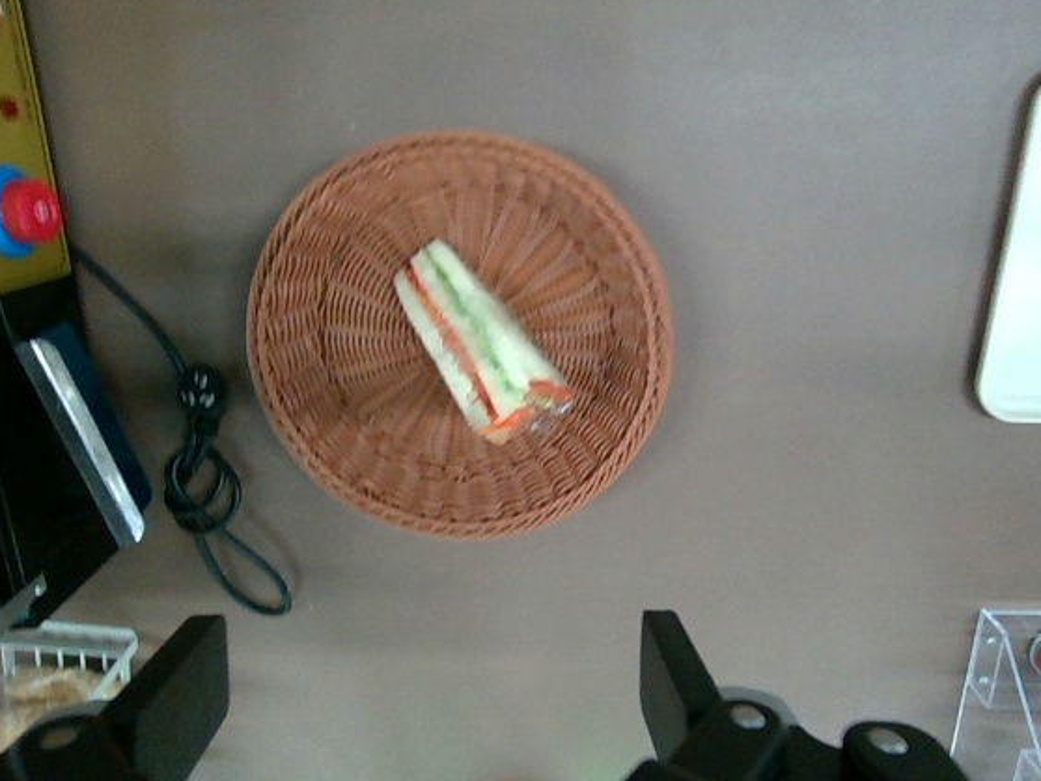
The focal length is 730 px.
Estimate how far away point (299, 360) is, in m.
0.53
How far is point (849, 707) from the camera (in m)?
0.64
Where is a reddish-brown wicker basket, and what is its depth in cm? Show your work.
Location: (349, 384)
Opposite edges: (249, 335), (670, 335)
Span in pixels = 670 − 249 = 421 px
Physical span ≈ 28.9 cm
Depth = focal length × physical span ÷ span in pixels = 730 × 28.9 ÷ 421 = 50.1 cm
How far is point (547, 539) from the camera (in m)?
0.60
